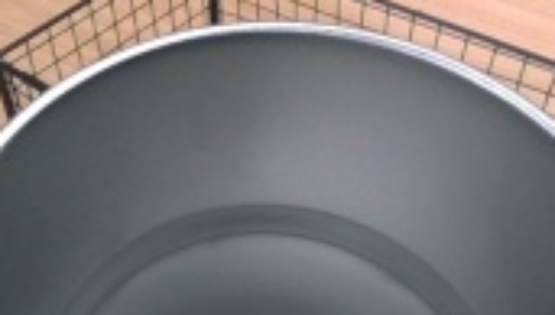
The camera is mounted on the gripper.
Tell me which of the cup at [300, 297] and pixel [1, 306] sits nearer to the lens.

Pixel [1, 306].

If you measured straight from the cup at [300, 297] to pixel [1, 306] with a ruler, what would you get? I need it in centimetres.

~4.7 centimetres.

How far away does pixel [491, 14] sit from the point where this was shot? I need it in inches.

~18.7 inches.

